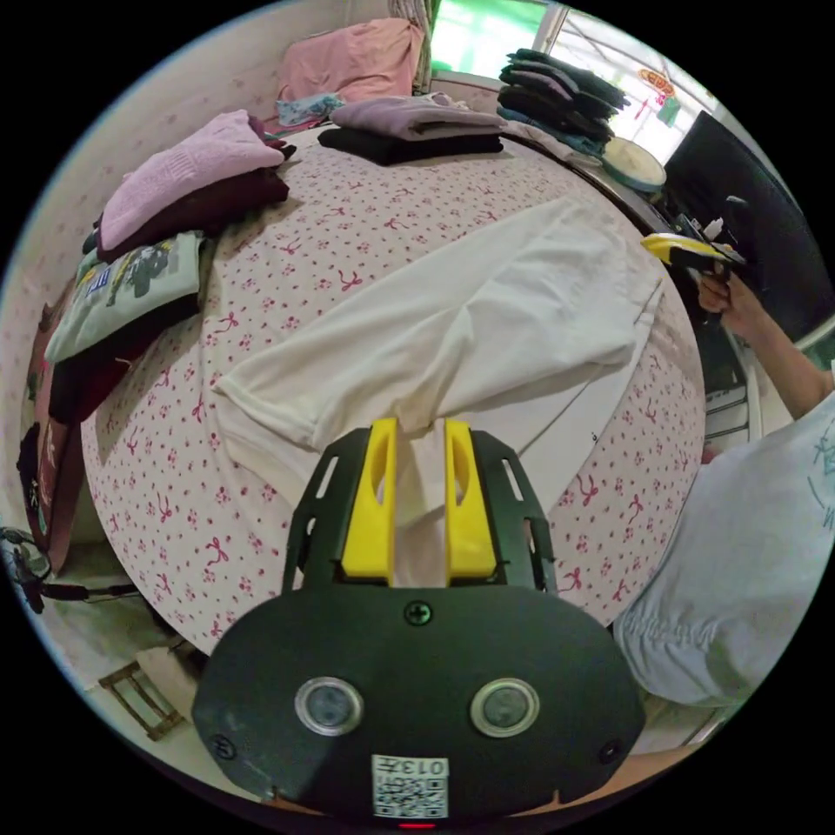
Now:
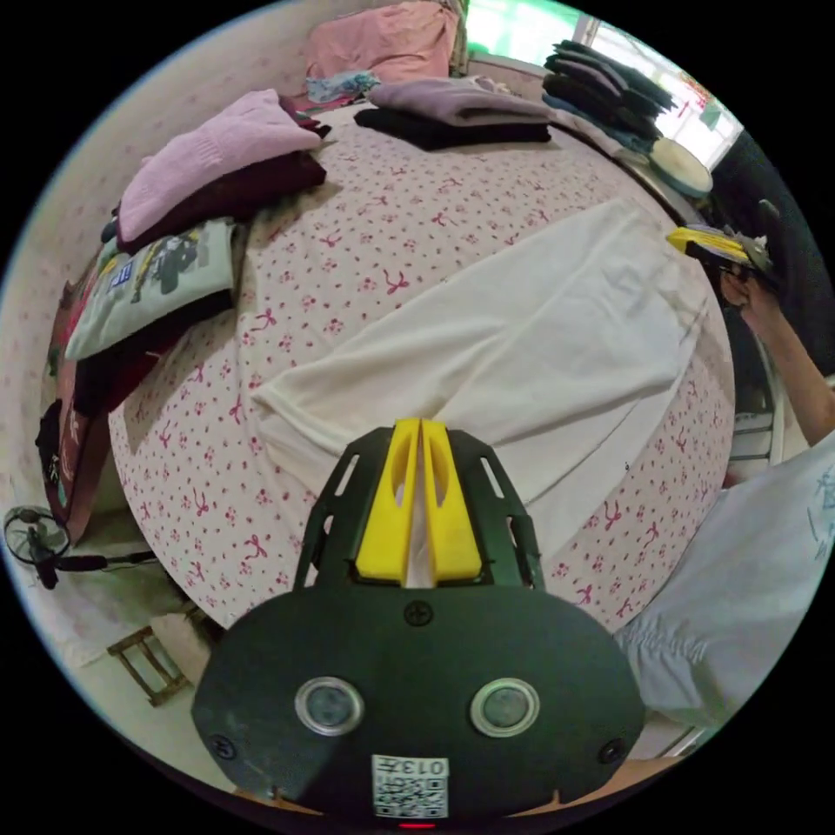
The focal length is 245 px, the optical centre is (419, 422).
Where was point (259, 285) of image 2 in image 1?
[224, 292]
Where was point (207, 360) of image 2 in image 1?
[173, 364]
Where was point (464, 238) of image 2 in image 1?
[414, 239]
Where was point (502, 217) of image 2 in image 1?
[450, 219]
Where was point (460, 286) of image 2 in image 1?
[409, 279]
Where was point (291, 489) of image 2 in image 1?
[249, 483]
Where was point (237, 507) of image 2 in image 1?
[198, 509]
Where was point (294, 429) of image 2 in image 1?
[250, 419]
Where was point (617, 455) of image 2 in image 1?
[581, 428]
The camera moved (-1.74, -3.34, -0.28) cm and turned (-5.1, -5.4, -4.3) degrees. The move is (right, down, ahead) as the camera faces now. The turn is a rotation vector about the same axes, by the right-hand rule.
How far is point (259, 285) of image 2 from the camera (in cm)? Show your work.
Match in image 1: (224, 292)
Lens distortion: too large to triangulate
Estimated depth ≈ 21.4 cm
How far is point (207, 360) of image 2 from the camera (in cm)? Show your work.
Match in image 1: (173, 364)
Lens distortion: too large to triangulate
Estimated depth ≈ 20.5 cm
